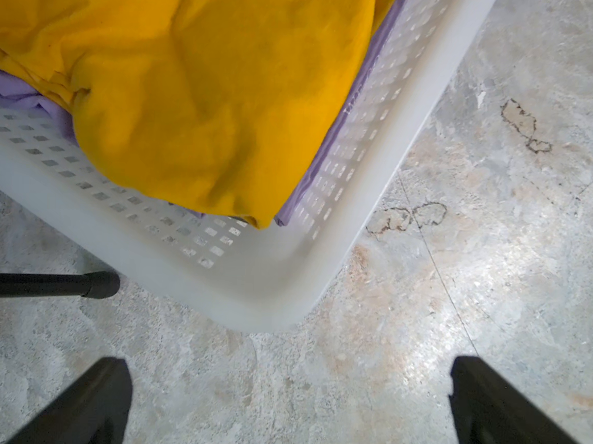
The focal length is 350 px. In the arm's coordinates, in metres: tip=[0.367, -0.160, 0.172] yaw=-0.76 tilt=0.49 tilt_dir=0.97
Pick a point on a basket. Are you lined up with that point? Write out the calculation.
Basket: at (282, 291)
Spot straight below the gripper: (301, 299)
Error right in the image ≈ -0.008 m
Error up in the image ≈ 0.003 m
Image right, in the arm's axes = (cos(yaw), sin(yaw)) = (cos(-0.76), sin(-0.76)) = (0.725, -0.689)
Image up, in the arm's axes = (-sin(yaw), cos(yaw)) = (0.689, 0.725)
Move = error right × image right + error up × image up = -0.008 × (0.725, -0.689) + 0.003 × (0.689, 0.725) = (-0.004, 0.008) m
New position = tip + move = (0.367, -0.160) + (-0.004, 0.008) = (0.363, -0.152) m
Distance to move = √((-0.004)² + 0.008²) = 0.009 m
Lined up (within 0.02 m)? 0.009 < 0.02, so yes
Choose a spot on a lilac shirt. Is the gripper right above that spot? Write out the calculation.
Lilac shirt: at (25, 99)
Spot straight below the gripper: (301, 299)
Error right in the image ≈ -0.154 m
Error up in the image ≈ 0.092 m
Image right, in the arm's axes = (cos(yaw), sin(yaw)) = (cos(-0.76), sin(-0.76)) = (0.725, -0.689)
Image up, in the arm's axes = (-sin(yaw), cos(yaw)) = (0.689, 0.725)
Move = error right × image right + error up × image up = -0.154 × (0.725, -0.689) + 0.092 × (0.689, 0.725) = (-0.048, 0.173) m
New position = tip + move = (0.367, -0.160) + (-0.048, 0.173) = (0.319, 0.013) m
Distance to move = √((-0.048)² + 0.173²) = 0.180 m
Lined up (within 0.02 m)? 0.180 ≥ 0.02, so no
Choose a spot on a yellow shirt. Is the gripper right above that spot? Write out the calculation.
Yellow shirt: at (200, 50)
Spot straight below the gripper: (301, 299)
Error right in the image ≈ -0.054 m
Error up in the image ≈ 0.113 m
Image right, in the arm's axes = (cos(yaw), sin(yaw)) = (cos(-0.76), sin(-0.76)) = (0.725, -0.689)
Image up, in the arm's axes = (-sin(yaw), cos(yaw)) = (0.689, 0.725)
Move = error right × image right + error up × image up = -0.054 × (0.725, -0.689) + 0.113 × (0.689, 0.725) = (0.039, 0.119) m
New position = tip + move = (0.367, -0.160) + (0.039, 0.119) = (0.406, -0.041) m
Distance to move = √(0.039² + 0.119²) = 0.125 m
Lined up (within 0.02 m)? 0.125 ≥ 0.02, so no
